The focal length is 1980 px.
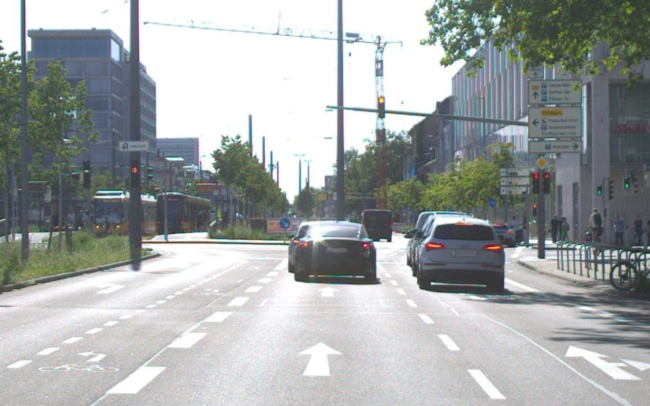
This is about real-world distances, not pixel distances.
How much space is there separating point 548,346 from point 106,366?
5.85 m

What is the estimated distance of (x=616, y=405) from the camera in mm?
15701

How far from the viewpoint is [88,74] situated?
195ft

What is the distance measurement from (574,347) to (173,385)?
6.87m

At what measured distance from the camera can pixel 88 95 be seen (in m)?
59.6

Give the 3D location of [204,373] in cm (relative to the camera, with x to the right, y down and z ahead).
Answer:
(-111, 156, 1818)

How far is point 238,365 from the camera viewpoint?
19130 millimetres

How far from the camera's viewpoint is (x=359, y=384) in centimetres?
1721

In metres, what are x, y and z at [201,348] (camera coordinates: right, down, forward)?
(-1.33, 1.57, 21.42)

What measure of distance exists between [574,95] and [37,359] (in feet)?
188

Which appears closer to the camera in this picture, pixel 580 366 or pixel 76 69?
pixel 580 366

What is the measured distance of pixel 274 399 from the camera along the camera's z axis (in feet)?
51.2

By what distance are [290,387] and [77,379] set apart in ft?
6.35

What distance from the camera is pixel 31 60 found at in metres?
49.0

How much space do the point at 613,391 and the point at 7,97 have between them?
3387 cm

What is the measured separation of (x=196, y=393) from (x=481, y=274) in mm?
27736

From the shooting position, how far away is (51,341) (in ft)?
72.3

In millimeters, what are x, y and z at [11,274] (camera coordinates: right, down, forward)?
(-6033, 1360, 38157)

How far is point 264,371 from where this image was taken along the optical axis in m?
18.4
